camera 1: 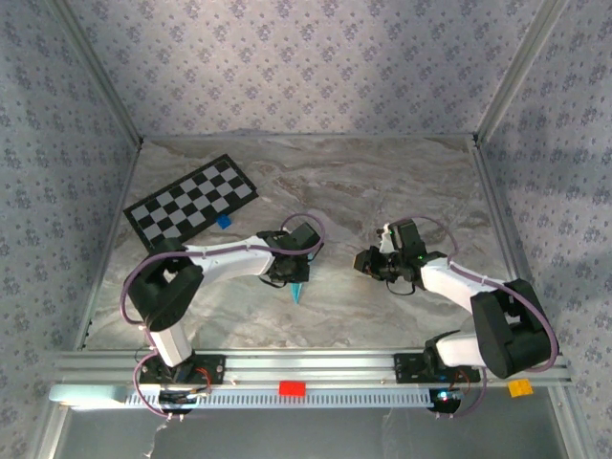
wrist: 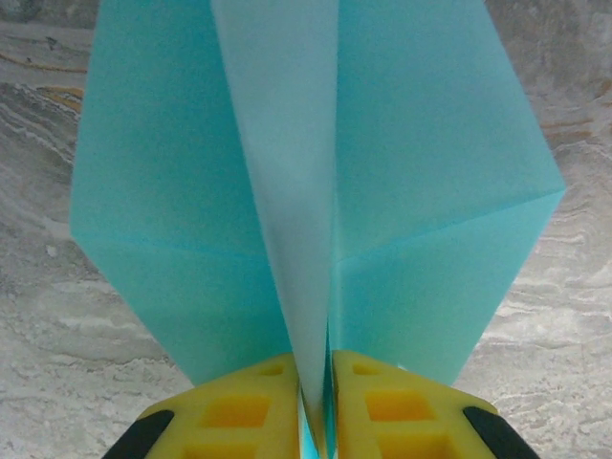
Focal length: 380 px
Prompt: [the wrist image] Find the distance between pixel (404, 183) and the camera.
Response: 3.9 inches

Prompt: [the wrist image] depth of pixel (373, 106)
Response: 3.7 inches

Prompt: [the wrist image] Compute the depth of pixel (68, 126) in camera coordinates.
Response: 3.6 inches

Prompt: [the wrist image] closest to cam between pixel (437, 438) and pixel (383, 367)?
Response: pixel (437, 438)

